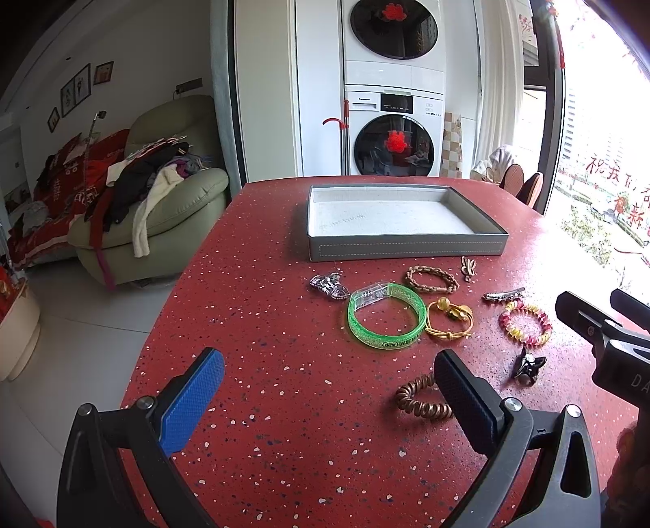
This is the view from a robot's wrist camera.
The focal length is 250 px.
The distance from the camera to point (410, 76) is 40.3in.
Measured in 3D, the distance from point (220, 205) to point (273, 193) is 27.3in.
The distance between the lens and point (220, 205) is 43.1in.
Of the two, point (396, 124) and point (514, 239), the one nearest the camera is point (514, 239).
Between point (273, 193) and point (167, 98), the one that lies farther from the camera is point (167, 98).
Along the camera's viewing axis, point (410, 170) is 54.5in out.
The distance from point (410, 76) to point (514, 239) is 49.9in.
